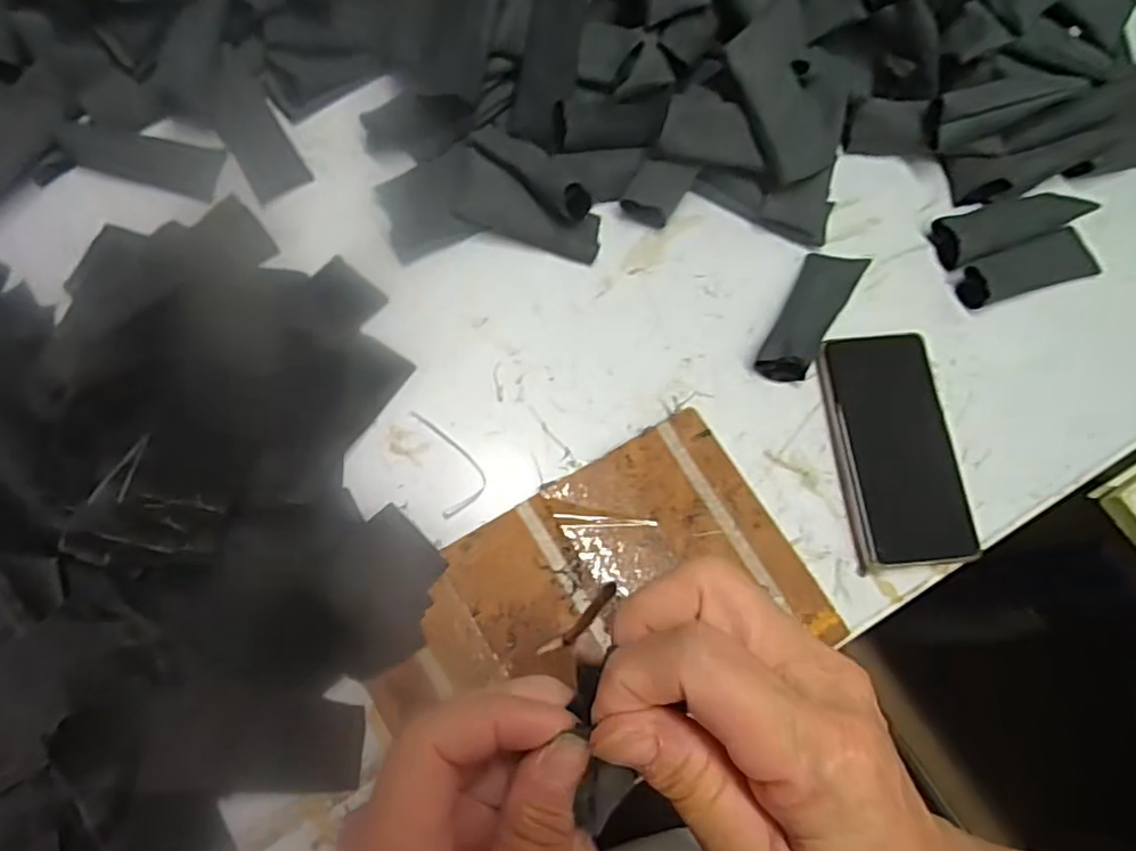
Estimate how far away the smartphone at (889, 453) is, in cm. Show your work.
Edge pixels: (867, 336), (922, 565)
Physical size parallel to the image plane ~ 15.8 cm
Size in pixels = sqrt((922 - 867)**2 + (565 - 336)**2) = 236 px
Focal length ~ 660 px
Depth = focal length * physical size / size in pixels = 660 * 15.8 / 236 = 44.2 cm
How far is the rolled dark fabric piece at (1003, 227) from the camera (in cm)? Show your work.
Edge pixels: (939, 261), (1094, 201)
Physical size parallel to the image plane ~ 12.0 cm
Size in pixels = sqrt((1094 - 939)**2 + (261 - 201)**2) = 166 px
Depth = focal length * physical size / size in pixels = 660 * 12.0 / 166 = 47.7 cm
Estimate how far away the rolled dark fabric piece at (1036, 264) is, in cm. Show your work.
Edge pixels: (954, 291), (1091, 252)
Physical size parallel to the image plane ~ 10.1 cm
Size in pixels = sqrt((1091 - 954)**2 + (291 - 252)**2) = 142 px
Depth = focal length * physical size / size in pixels = 660 * 10.1 / 142 = 46.9 cm
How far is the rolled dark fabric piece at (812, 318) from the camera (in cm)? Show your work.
Edge pixels: (839, 257), (769, 380)
Physical size parallel to the image plane ~ 10.0 cm
Size in pixels = sqrt((839 - 769)**2 + (380 - 257)**2) = 142 px
Depth = focal length * physical size / size in pixels = 660 * 10.0 / 142 = 46.5 cm
